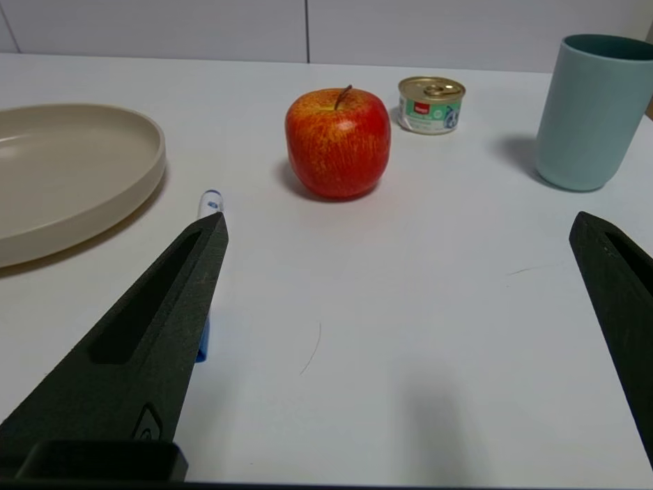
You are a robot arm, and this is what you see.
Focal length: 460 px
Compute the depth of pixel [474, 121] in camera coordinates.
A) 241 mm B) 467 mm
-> B) 467 mm
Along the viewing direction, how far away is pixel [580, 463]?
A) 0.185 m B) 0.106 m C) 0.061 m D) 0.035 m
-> A) 0.185 m
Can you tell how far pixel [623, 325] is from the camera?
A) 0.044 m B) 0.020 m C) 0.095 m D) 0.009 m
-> C) 0.095 m
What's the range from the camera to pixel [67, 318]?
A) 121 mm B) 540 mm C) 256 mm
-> C) 256 mm
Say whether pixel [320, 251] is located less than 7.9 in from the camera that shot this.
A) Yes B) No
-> B) No
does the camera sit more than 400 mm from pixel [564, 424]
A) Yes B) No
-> B) No
